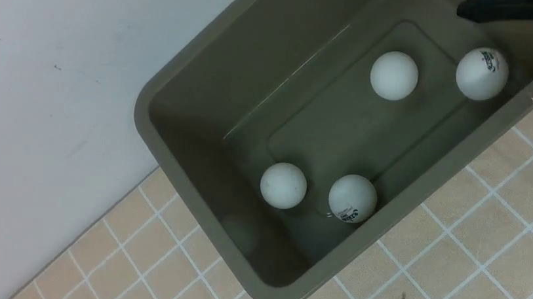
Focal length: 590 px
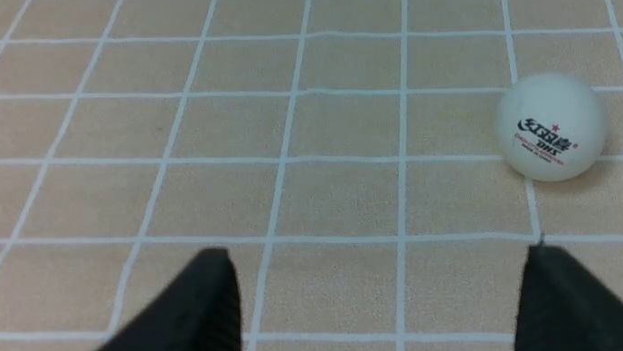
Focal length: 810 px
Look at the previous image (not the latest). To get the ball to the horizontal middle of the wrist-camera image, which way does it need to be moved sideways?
Left
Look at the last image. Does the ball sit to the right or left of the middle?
Right
